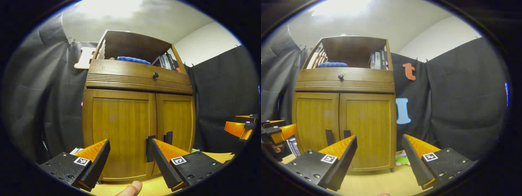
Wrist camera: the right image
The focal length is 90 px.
The point at (391, 118) and the green toy located at (402, 160): distance? [centimetres] Digits only. Answer: 39.4
depth from camera for the point at (391, 118)
[centimetres] Digits only. Answer: 41.6
Which one is more distant from the lens: the point at (384, 135) or the green toy located at (402, 160)? Answer: green toy located at (402, 160)
Need to know how much deeper the point at (416, 82) is than the point at (420, 147). [centimetres] Digits only. Answer: 100.0
What depth would a depth sensor at the camera report for the point at (353, 69)? [centimetres] Digits only. Answer: 40.4
